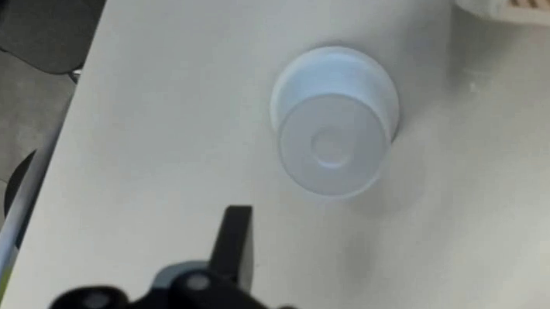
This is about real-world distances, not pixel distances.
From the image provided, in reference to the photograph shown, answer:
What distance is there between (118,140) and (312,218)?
0.089 m

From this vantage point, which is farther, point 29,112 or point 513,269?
point 29,112

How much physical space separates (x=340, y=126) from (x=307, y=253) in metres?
0.085

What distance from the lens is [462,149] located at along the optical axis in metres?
0.224

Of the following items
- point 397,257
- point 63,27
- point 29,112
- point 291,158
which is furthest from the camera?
point 29,112

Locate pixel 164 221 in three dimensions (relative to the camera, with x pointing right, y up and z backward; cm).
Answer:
(-4.9, -3.0, -25.3)

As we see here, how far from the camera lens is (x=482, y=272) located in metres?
0.239

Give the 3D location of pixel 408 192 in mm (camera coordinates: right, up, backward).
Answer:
(55, -16, -232)

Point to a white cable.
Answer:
[1,252]

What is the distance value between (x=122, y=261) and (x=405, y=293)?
129mm

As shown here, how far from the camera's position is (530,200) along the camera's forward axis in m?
0.226

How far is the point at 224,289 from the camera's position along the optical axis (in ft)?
0.371

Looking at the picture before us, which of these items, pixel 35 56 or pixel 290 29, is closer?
pixel 290 29

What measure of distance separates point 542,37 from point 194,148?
142 mm

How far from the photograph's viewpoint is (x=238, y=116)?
0.763 ft

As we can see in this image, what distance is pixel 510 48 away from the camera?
20.9cm

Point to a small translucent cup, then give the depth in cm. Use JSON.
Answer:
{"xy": [335, 138], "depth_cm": 18.2}

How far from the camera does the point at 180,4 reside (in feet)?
0.726

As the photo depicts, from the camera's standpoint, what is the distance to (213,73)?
0.750 feet
